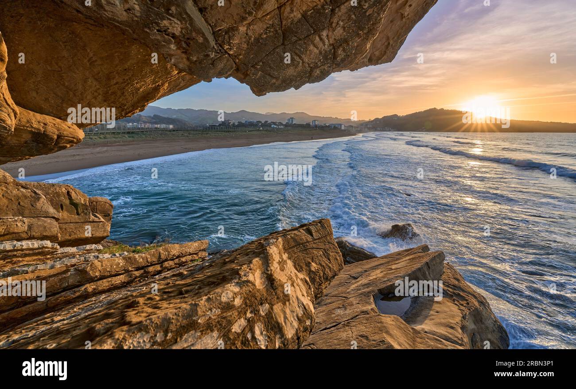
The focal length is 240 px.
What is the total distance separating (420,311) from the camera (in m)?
4.46

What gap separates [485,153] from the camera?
4247 centimetres

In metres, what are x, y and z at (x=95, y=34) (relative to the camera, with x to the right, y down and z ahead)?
(-4.94, -4.10, 6.11)

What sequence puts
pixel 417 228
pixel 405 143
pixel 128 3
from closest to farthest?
pixel 128 3 < pixel 417 228 < pixel 405 143

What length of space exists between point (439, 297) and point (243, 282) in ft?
13.8

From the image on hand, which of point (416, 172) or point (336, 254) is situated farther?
point (416, 172)

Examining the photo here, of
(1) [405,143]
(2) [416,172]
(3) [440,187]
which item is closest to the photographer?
(3) [440,187]

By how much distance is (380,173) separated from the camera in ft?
86.5

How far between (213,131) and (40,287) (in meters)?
79.0

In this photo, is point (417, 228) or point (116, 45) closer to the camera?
point (116, 45)

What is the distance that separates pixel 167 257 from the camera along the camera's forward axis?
6.86 metres

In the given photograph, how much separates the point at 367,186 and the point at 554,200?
12288 mm

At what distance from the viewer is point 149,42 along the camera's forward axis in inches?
235

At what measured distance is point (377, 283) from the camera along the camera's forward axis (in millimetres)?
4930

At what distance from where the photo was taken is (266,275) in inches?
131

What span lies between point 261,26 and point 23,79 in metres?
6.45

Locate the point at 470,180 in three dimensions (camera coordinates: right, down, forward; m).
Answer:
(17.68, -1.39, 23.00)

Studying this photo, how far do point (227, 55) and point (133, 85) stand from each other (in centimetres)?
339

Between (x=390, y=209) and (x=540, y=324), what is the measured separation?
959 centimetres

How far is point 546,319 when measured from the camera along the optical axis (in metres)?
6.37

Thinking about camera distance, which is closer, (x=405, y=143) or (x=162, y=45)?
(x=162, y=45)

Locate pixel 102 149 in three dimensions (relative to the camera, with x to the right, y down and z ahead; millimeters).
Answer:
(-29200, -7152, 37438)
